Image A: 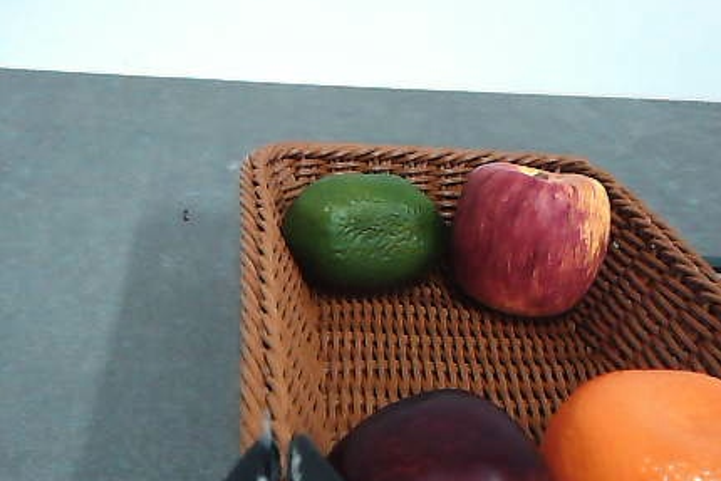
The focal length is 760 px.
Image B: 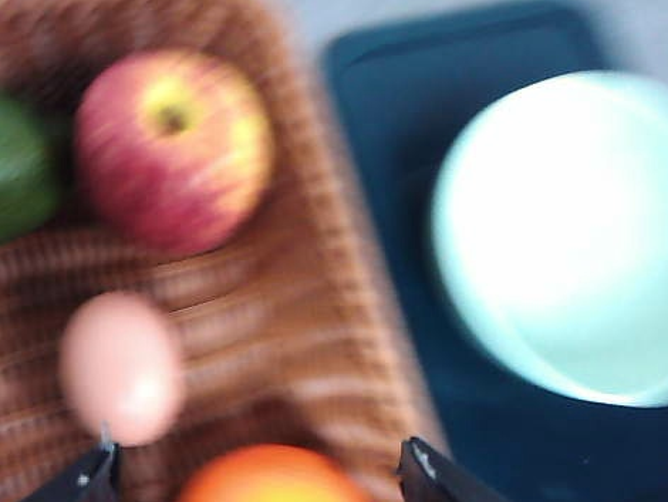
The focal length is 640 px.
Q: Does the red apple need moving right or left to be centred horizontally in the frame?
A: right
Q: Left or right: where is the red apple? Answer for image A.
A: right
